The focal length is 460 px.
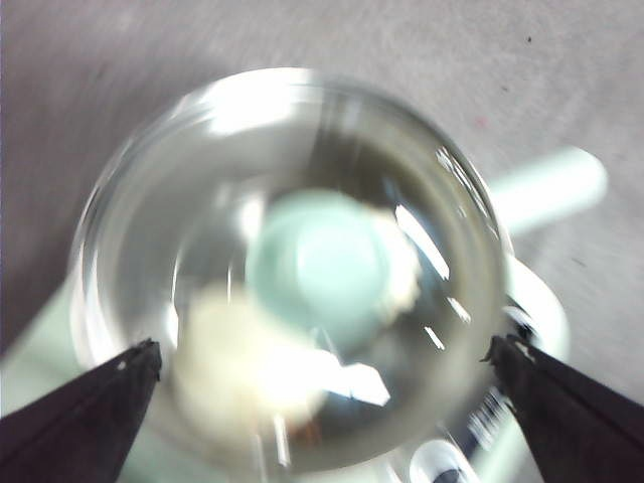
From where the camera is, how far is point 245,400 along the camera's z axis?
184mm

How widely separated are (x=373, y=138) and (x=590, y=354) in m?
0.271

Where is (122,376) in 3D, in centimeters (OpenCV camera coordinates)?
(-4.6, 3.0, 10.3)

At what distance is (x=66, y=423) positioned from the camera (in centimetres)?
8.6

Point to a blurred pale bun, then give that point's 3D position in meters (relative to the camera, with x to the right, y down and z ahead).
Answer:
(236, 372), at (-0.038, 0.054, 0.187)

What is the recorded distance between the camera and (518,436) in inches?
10.45

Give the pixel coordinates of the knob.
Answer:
[322,262]

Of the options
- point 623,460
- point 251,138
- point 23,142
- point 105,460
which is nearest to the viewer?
point 623,460

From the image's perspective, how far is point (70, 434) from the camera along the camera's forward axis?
0.087 meters

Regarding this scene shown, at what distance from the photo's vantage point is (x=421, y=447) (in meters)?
0.240

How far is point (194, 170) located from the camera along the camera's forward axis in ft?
0.591

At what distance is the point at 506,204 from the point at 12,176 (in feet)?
0.951

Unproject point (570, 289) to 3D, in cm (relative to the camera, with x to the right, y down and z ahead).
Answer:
(18.3, 3.6, 35.1)

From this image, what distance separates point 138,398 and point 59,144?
0.243 meters

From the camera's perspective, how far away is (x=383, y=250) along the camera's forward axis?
18.7 cm

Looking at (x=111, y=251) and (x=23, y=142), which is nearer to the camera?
(x=111, y=251)

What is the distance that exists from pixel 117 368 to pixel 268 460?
0.303ft

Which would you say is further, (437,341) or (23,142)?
(23,142)

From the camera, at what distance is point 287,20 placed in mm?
338
